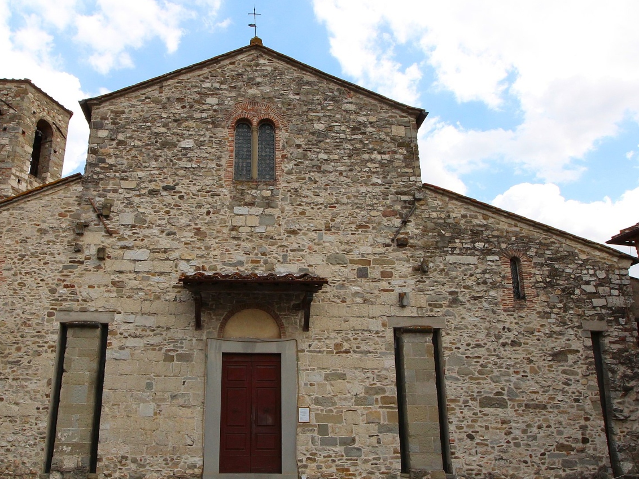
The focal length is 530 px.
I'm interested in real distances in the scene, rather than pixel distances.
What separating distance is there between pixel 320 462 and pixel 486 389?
347cm

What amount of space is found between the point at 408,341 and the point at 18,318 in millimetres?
7448

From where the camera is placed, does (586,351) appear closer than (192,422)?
No

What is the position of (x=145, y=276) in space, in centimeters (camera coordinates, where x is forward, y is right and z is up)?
(987, -339, -72)

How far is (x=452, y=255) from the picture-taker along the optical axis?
11.1 m

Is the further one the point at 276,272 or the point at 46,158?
the point at 46,158

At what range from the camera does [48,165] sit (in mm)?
14954

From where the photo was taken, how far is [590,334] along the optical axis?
437 inches

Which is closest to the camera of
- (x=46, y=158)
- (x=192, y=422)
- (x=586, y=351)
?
(x=192, y=422)

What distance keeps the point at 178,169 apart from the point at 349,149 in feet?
12.0

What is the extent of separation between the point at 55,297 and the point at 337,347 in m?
5.48

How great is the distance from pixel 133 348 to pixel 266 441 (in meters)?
3.01

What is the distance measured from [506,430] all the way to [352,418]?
2891 millimetres

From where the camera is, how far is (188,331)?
381 inches

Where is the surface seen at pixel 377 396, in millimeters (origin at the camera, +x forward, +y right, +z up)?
(9882, 1061, -2950)

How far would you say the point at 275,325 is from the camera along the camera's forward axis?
1007 centimetres

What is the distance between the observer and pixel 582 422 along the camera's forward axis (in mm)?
10487

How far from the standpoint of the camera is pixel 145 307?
382 inches

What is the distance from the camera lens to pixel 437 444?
982 cm

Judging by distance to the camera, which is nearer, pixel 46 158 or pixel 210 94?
pixel 210 94

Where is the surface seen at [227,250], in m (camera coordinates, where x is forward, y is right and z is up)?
(10.29, -1.85, -0.23)

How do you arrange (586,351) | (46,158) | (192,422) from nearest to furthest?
(192,422) → (586,351) → (46,158)

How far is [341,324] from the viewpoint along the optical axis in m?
10.2
